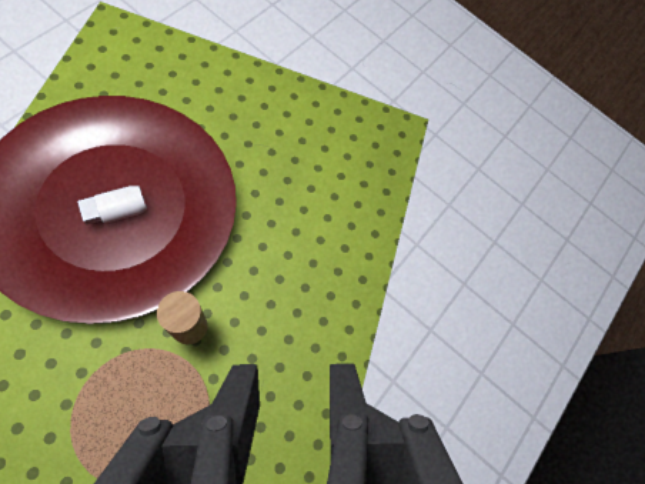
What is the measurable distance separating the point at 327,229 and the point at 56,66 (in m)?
0.295

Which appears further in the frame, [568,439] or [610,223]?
[568,439]

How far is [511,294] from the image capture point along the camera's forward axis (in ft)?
1.375

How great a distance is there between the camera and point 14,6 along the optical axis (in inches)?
17.57

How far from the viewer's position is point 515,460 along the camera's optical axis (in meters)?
0.366

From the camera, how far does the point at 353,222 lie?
42.0 centimetres

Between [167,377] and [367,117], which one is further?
[367,117]

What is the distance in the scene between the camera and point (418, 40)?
513mm

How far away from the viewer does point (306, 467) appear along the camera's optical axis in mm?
341

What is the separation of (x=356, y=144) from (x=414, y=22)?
7.41 inches

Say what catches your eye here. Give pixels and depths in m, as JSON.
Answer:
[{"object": "plug", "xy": [113, 206], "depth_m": 0.366}, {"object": "cylinder", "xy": [181, 317], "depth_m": 0.310}, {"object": "coaster", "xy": [131, 400], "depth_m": 0.336}, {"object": "plate", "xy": [99, 257], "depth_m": 0.369}]

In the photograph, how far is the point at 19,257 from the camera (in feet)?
1.160

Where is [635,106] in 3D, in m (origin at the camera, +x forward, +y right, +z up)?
(1.629, 1.151, 0.499)

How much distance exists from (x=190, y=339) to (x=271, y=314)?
70mm

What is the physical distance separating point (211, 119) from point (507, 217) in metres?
0.306

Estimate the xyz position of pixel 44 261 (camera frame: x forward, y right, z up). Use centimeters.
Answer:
(35.8, -21.7, -1.6)

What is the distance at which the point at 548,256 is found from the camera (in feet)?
1.443
